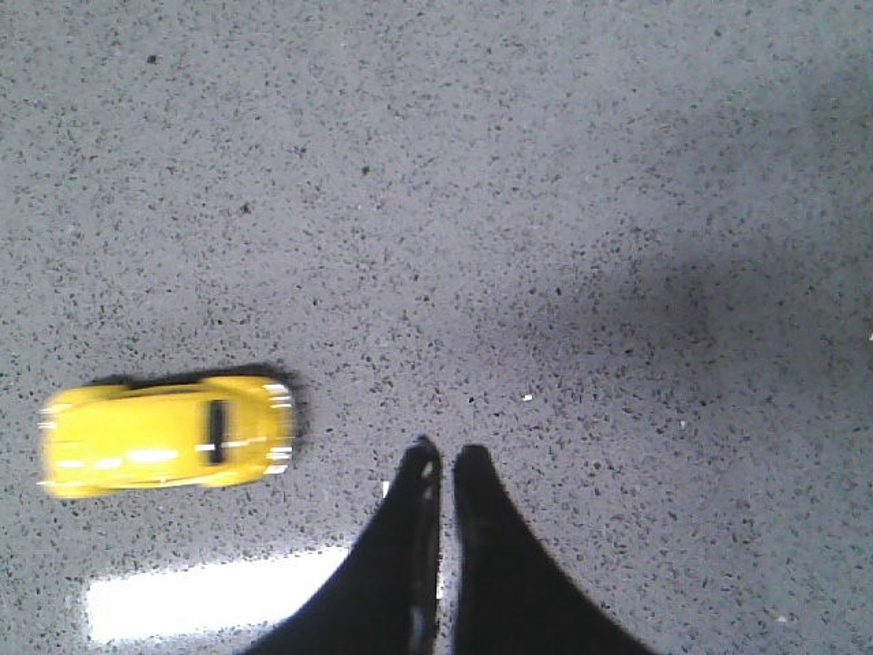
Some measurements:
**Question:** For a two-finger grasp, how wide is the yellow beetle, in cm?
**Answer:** Around 4.1 cm.

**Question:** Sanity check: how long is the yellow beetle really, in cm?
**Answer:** Around 10.5 cm.

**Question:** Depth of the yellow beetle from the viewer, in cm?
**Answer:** Around 27.4 cm.

